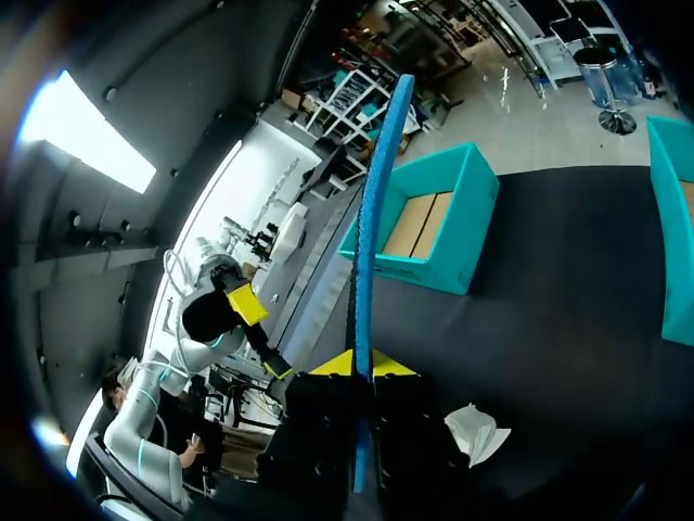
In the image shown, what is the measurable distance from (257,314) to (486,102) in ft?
10.63

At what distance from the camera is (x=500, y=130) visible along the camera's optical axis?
5.386ft

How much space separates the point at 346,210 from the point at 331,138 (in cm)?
392.0

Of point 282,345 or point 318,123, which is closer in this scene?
point 282,345

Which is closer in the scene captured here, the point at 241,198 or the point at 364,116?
the point at 364,116

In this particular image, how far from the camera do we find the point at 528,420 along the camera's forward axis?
0.21 m

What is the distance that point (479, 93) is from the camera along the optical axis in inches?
86.96

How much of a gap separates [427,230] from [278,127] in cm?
490.4

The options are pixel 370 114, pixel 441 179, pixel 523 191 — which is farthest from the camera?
pixel 370 114

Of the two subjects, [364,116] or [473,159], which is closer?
[473,159]

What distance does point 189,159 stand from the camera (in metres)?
3.21

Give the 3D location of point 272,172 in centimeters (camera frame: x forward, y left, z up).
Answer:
(425.1, 193.4, 200.9)

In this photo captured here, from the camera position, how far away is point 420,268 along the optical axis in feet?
1.30

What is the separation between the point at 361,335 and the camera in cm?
9.1

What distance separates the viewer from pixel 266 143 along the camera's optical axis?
4080mm

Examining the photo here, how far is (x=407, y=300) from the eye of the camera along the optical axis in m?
0.55

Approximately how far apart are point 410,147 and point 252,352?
3568mm

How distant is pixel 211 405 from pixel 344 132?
666.4cm

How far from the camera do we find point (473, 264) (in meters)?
0.42

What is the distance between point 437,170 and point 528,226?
0.948 ft

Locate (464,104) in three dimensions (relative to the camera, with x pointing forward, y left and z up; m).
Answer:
(2.404, -1.430, 2.310)

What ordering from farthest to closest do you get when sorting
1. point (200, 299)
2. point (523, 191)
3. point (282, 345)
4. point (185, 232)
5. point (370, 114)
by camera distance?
point (185, 232) > point (370, 114) > point (282, 345) > point (523, 191) > point (200, 299)

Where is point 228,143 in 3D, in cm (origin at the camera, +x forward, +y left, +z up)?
(357.7, 279.8, 253.7)
